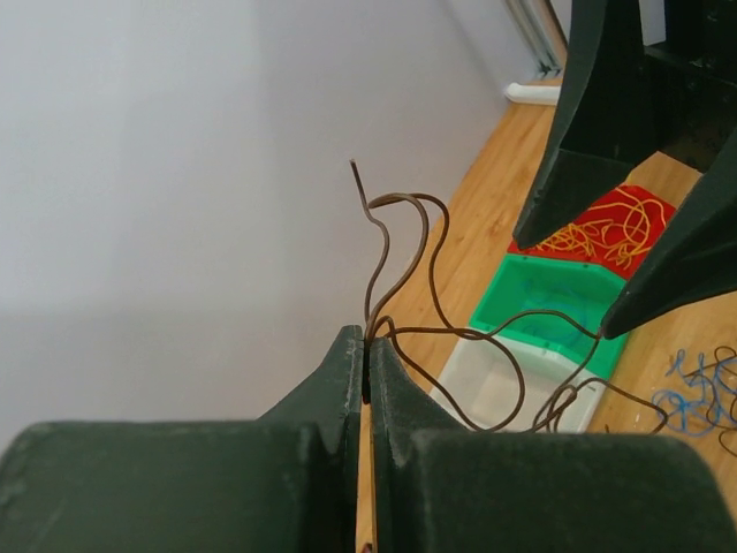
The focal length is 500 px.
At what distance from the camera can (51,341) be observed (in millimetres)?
636

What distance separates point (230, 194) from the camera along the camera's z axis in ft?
2.422

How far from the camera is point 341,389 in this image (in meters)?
0.097

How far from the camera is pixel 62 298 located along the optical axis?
635 millimetres

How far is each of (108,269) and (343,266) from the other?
372mm

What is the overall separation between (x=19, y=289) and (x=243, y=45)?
0.440 m

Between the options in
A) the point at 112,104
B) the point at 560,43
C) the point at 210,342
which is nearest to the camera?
the point at 112,104

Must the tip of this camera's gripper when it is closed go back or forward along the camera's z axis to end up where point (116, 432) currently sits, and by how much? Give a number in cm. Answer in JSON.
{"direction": "back", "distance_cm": 11.5}

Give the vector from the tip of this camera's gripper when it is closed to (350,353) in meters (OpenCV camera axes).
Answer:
(-0.004, -0.001, -0.027)

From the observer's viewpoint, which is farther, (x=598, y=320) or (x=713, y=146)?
(x=598, y=320)

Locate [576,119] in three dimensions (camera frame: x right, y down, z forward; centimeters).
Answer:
(8.2, -6.2, 19.5)

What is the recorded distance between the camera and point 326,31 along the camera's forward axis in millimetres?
778

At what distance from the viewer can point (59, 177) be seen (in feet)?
2.000

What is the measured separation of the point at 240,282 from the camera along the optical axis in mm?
772

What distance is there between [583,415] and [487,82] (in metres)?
0.703

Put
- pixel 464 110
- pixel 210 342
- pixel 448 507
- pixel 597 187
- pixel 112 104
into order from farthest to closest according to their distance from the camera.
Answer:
pixel 464 110
pixel 210 342
pixel 112 104
pixel 597 187
pixel 448 507

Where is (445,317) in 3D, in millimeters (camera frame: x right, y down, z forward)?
(126, 68, 821)

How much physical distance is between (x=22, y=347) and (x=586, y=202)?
2.212ft

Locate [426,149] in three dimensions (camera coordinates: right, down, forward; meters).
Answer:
(0.109, -0.238, 0.935)

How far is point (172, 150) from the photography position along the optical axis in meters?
0.680

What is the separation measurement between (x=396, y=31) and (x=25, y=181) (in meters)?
0.610

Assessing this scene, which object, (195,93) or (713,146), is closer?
(713,146)

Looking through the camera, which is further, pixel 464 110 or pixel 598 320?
pixel 464 110

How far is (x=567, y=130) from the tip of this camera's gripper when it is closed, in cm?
12.2

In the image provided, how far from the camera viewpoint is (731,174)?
144 mm

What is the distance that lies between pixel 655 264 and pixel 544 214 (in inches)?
2.43

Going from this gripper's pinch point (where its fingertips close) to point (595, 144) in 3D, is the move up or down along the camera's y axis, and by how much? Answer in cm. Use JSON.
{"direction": "up", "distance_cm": 7.5}
